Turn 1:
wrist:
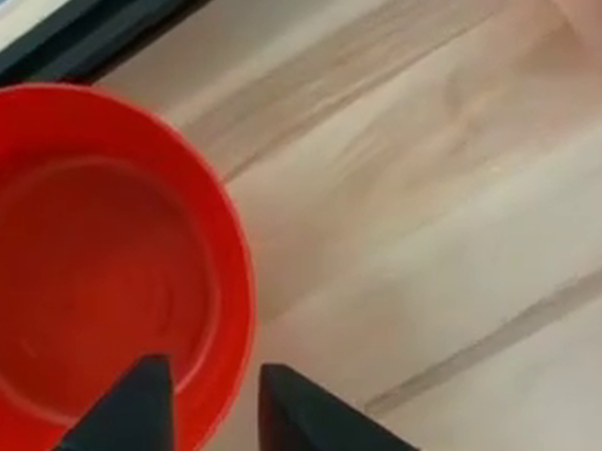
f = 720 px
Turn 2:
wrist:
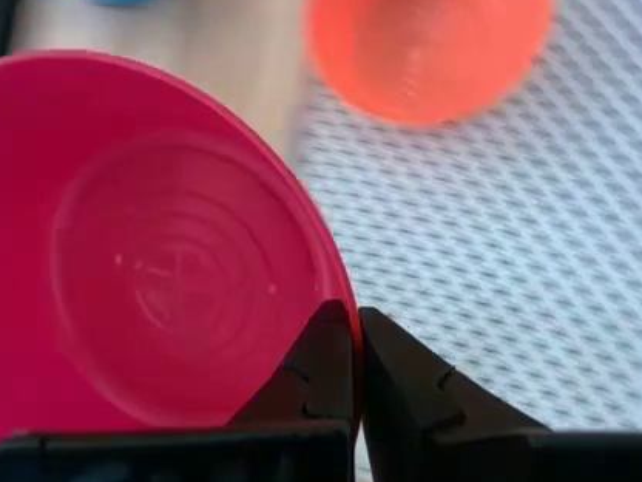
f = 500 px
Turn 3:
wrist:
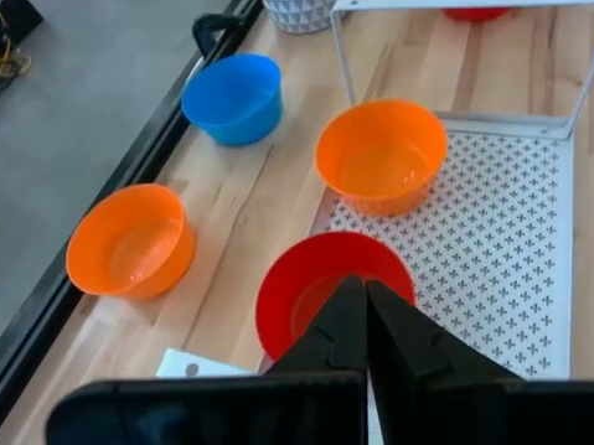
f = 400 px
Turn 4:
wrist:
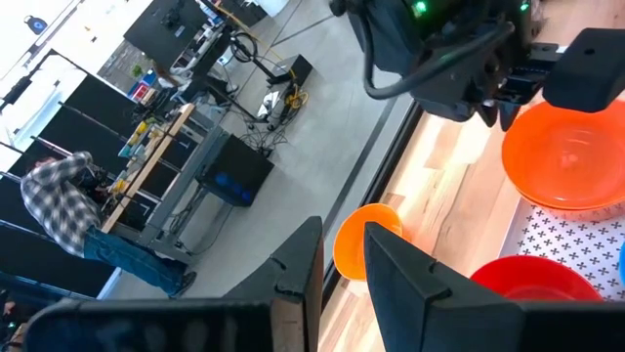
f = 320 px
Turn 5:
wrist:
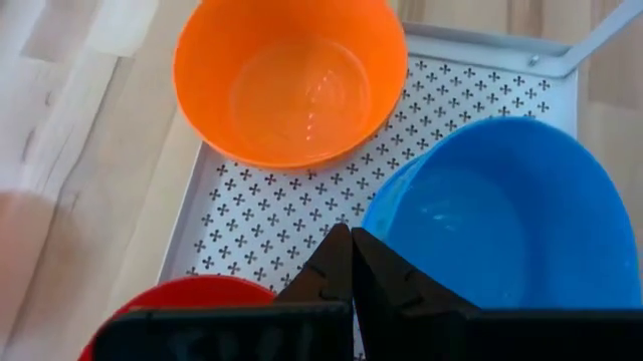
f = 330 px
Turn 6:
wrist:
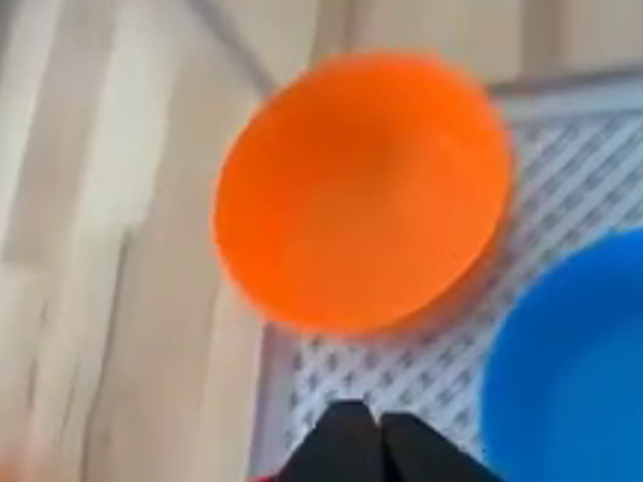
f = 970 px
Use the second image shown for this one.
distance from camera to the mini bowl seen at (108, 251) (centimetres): 15
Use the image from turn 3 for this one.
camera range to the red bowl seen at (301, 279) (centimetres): 34
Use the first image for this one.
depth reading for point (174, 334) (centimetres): 23
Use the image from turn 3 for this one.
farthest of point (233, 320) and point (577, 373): point (233, 320)
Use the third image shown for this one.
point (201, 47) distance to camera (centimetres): 61
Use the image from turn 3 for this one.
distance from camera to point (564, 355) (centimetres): 27
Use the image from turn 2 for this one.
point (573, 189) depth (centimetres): 27
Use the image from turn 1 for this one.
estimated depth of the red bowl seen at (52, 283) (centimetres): 23
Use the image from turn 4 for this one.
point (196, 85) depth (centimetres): 325
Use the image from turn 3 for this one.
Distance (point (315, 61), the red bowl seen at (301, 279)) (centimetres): 32
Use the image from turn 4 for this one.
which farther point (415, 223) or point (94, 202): point (94, 202)
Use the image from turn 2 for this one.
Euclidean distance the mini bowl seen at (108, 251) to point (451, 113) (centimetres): 20
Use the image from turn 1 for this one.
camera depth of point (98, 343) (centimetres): 23
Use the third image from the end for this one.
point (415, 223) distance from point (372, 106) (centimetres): 201
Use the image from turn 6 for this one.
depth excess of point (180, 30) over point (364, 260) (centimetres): 11
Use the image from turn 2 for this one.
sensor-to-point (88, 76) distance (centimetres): 11
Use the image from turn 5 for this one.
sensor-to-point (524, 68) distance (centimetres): 21
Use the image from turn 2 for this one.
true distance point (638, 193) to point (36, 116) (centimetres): 27
